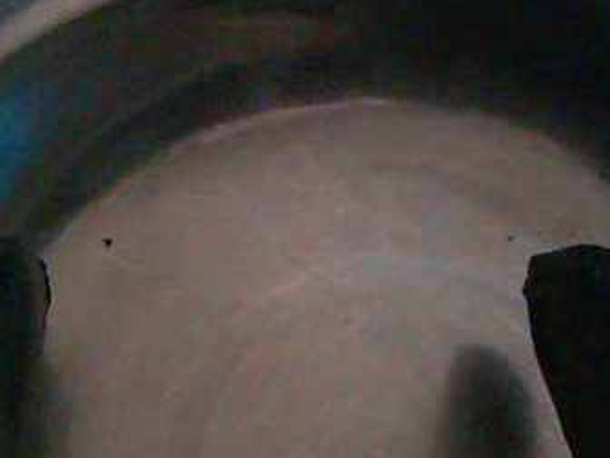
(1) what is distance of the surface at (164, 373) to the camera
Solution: Approximately 0.106 m
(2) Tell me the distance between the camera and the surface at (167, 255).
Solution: Approximately 0.116 m
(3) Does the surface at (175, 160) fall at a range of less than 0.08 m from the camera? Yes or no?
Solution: No
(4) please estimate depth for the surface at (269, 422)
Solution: Approximately 0.105 m
